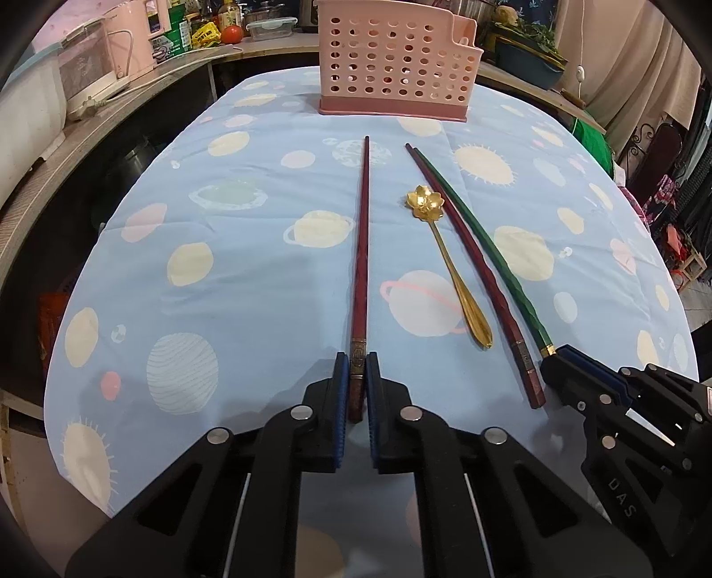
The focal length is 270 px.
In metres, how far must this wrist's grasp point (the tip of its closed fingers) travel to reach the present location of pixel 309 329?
0.028

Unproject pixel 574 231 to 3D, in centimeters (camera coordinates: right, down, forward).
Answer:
(20.1, -5.2, 19.0)

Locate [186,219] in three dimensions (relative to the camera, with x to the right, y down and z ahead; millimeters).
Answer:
(-128, -52, 173)

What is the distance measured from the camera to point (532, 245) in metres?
0.176

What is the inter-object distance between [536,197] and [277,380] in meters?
0.260

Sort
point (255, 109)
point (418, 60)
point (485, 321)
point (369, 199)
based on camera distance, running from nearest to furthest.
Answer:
1. point (485, 321)
2. point (369, 199)
3. point (418, 60)
4. point (255, 109)

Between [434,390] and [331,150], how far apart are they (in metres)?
0.208

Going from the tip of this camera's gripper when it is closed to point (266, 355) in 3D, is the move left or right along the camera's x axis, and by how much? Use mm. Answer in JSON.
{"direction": "left", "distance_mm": 44}

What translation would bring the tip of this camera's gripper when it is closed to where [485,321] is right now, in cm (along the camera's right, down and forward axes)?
(7.1, -1.6, 0.8)

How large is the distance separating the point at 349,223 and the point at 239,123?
217 millimetres

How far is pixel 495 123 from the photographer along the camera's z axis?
11.46 inches

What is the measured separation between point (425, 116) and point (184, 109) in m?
0.600

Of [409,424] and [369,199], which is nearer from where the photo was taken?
[409,424]

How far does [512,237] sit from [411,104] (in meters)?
0.199

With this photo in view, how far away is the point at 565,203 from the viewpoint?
8.28 inches

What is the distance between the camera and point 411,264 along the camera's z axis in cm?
16.0

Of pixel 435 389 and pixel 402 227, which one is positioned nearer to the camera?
pixel 435 389

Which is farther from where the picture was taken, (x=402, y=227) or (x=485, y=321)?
(x=402, y=227)

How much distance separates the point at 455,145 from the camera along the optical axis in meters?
0.240

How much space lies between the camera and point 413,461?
65 millimetres

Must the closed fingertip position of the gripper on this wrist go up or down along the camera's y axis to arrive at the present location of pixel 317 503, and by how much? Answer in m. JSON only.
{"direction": "down", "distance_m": 0.060}

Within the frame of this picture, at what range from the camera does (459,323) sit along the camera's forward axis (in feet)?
0.464

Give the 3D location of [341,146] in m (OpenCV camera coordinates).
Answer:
(-0.014, -0.130, 0.227)

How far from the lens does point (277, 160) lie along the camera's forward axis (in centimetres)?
21.2

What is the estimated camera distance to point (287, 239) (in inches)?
6.50

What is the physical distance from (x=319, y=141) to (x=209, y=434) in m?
0.247

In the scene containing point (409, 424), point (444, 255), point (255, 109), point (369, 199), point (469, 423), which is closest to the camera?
point (409, 424)
